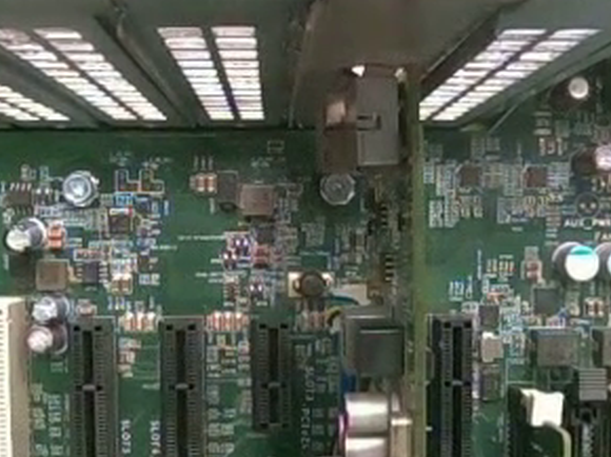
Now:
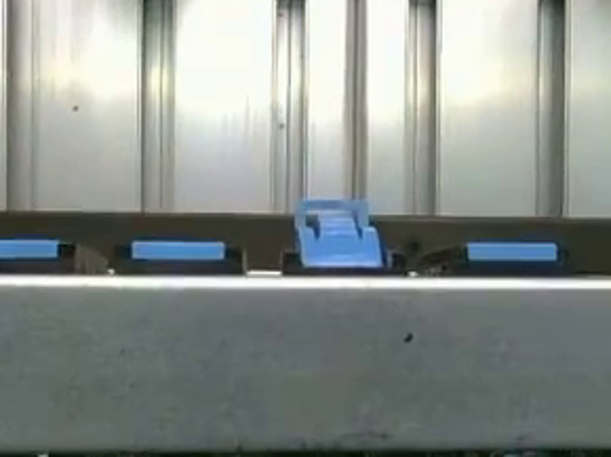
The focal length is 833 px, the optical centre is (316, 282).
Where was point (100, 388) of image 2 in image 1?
moved
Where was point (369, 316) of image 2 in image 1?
moved
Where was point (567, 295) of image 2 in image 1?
moved
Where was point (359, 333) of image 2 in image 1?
moved
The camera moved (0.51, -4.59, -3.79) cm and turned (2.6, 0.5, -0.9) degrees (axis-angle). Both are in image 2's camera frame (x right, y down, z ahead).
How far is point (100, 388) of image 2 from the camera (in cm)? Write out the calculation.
In image 1: it moved, so can't triangulate
Depth by eye ≈ 7.8 cm
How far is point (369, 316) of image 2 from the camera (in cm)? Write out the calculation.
In image 1: it moved, so can't triangulate
Depth by eye ≈ 8.0 cm
